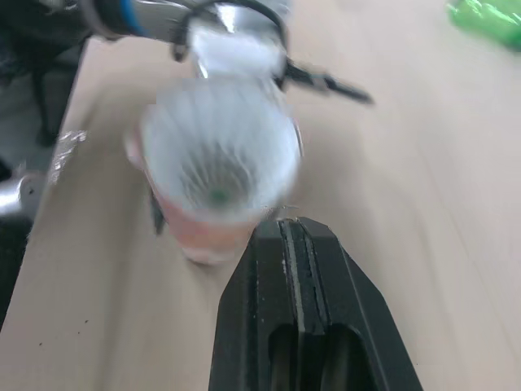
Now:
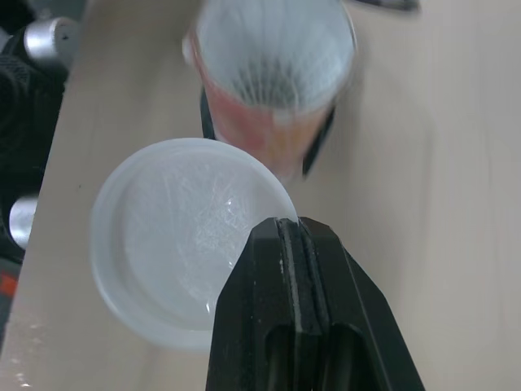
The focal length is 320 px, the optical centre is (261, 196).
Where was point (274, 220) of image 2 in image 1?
on the gripper
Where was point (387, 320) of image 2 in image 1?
on the gripper
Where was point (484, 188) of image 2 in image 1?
[478, 275]
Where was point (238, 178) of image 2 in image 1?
hidden
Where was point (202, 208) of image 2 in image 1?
hidden
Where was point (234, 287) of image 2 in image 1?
on the gripper
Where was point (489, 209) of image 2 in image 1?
[489, 297]
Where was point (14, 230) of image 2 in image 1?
out of view
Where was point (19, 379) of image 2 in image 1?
out of view
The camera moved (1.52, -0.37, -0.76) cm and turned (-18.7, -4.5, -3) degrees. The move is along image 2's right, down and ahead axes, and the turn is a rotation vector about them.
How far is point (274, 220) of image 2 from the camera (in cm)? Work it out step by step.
Same point in image 1: it moves with the camera, so can't triangulate
Depth: about 8.7 cm
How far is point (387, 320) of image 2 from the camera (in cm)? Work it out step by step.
Same point in image 1: it moves with the camera, so can't triangulate
Depth: about 5.9 cm
